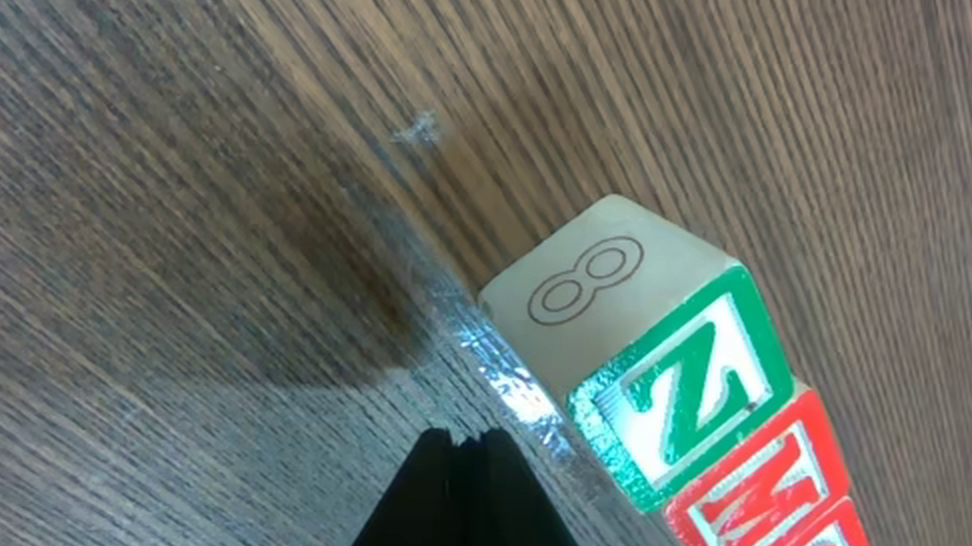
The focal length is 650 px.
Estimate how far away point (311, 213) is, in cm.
9.2
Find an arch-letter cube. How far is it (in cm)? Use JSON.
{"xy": [629, 315], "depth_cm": 8.3}
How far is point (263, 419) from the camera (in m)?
0.10
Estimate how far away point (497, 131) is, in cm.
9.8
